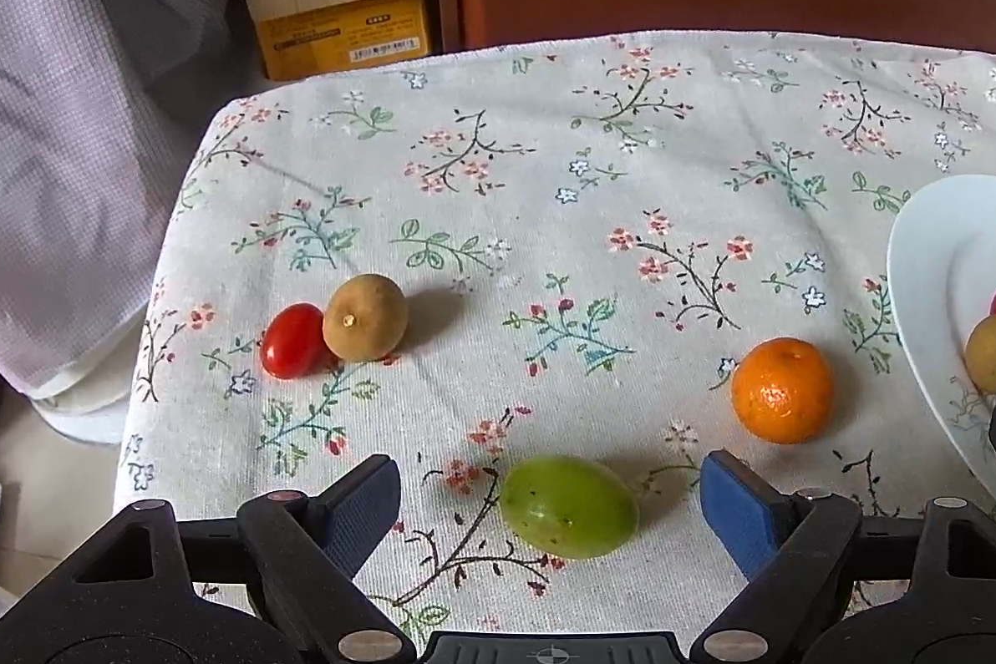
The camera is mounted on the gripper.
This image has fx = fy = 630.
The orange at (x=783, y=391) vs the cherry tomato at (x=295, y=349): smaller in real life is the cherry tomato.
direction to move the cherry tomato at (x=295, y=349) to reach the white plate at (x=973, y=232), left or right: right
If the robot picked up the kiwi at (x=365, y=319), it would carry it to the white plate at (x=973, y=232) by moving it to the right in the frame.
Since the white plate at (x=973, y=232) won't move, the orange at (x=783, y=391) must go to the right in the image to meet it.
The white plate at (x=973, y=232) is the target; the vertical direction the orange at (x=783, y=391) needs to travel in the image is up.
